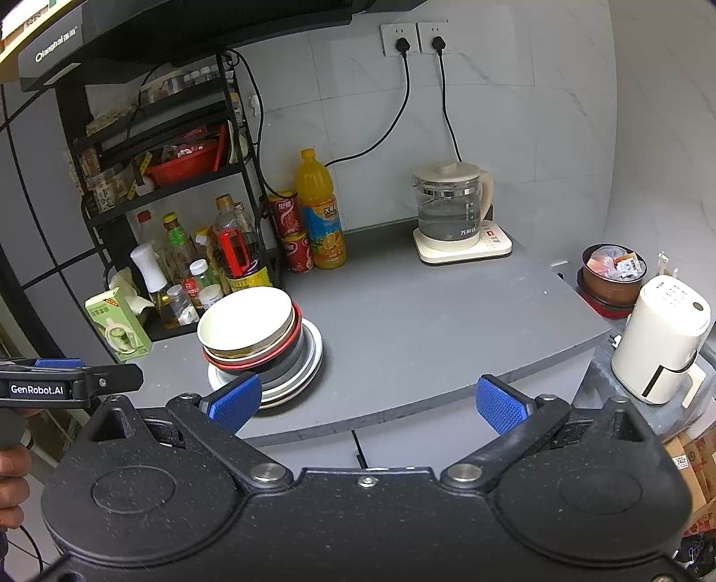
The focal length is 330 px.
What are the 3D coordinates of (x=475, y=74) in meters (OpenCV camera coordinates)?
(0.252, -0.513, 0.628)

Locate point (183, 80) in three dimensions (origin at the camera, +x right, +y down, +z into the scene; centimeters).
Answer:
(-35.1, -40.5, 46.7)

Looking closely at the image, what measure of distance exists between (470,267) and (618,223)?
72.6 centimetres

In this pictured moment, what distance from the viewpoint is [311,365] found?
0.500 metres

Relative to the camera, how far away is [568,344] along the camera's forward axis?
0.472 metres

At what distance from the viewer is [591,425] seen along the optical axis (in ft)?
0.216

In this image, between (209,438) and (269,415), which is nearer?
(209,438)

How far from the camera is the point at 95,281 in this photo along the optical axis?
2.400 feet

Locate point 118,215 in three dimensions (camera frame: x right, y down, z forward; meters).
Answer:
(-0.514, -0.161, 0.531)

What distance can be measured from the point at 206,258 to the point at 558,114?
954 millimetres

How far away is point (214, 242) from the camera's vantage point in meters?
0.650

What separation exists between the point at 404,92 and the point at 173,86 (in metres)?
0.491

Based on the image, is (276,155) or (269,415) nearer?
(269,415)

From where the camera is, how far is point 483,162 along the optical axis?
0.764 meters

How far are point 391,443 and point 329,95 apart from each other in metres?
0.697

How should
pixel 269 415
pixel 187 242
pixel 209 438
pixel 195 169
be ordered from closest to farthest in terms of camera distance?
pixel 209 438 → pixel 269 415 → pixel 195 169 → pixel 187 242

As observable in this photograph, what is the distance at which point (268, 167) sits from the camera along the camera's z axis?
701mm

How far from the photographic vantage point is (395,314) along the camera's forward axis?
61.4 cm

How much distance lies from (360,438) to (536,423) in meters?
0.456

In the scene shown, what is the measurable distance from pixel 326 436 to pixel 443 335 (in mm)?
253

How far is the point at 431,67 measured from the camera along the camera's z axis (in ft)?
2.013

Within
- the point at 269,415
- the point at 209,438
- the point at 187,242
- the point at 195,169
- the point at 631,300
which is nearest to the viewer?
the point at 209,438

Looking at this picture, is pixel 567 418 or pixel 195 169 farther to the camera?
pixel 195 169
